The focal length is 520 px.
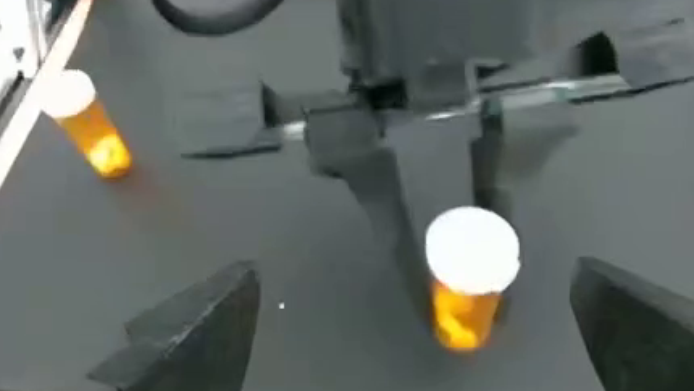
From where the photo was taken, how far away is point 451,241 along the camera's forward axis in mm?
156

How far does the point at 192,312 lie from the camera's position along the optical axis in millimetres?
78

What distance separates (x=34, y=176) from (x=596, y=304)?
1.051 feet

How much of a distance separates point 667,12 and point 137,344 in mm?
415

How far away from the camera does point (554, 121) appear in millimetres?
167

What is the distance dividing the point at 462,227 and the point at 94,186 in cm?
23.5

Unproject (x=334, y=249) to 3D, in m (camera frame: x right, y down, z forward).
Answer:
(-0.006, 0.028, 0.273)

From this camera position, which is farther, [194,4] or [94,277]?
[194,4]

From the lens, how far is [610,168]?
0.949ft

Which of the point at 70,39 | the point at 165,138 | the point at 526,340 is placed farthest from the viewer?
the point at 70,39

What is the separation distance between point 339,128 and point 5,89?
0.304 m

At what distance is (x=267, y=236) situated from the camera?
28.0 cm

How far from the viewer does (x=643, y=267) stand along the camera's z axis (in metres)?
0.255

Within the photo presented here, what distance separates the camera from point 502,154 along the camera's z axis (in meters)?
0.174

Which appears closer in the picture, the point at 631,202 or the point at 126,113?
the point at 631,202

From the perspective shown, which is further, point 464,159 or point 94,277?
point 464,159

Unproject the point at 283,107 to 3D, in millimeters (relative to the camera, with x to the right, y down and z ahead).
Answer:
(-22, -30, 180)

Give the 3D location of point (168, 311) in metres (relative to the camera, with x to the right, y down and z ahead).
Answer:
(-0.027, 0.017, 0.079)

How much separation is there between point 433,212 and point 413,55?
0.169 meters

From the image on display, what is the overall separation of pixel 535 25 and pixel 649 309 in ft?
0.222

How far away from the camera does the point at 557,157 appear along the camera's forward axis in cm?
29.6

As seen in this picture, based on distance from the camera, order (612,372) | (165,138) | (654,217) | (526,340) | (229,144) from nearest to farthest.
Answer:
(612,372), (229,144), (526,340), (654,217), (165,138)

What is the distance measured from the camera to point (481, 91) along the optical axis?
0.595ft
